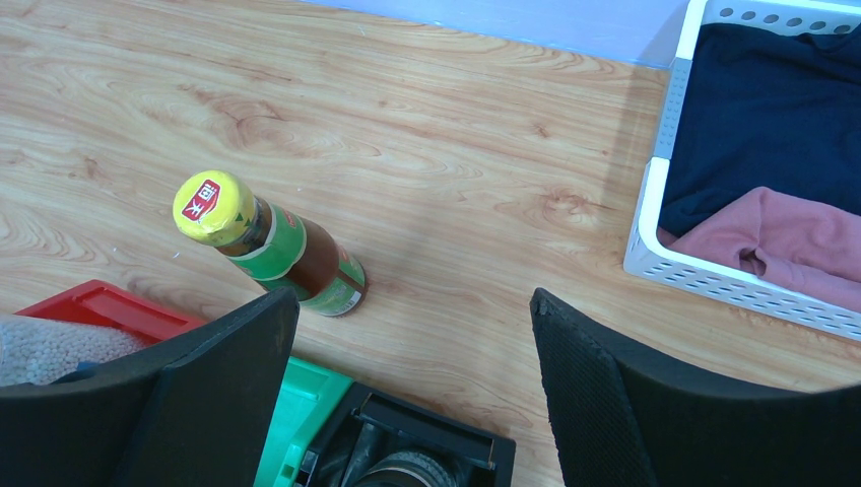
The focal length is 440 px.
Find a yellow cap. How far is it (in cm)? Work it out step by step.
Location: (213, 202)
Edges: (178, 189), (247, 224)
Span in the image = √((247 - 178)² + (224 - 189)²) = 77 px
Physical span ≈ 3.4 cm
Distance = focal length · physical span / span in the image = 440 · 3.4 / 77 = 19.4 cm
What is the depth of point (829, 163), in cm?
28.8
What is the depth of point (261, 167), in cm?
40.9
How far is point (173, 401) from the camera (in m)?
0.081
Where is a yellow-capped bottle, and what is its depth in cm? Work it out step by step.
Location: (273, 242)
Edges: (252, 277), (290, 212)
Span in the image = √((290 - 252)² + (277 - 212)²) = 75 px
Physical span ≈ 3.9 cm
Distance = focal length · physical span / span in the image = 440 · 3.9 / 75 = 22.9 cm
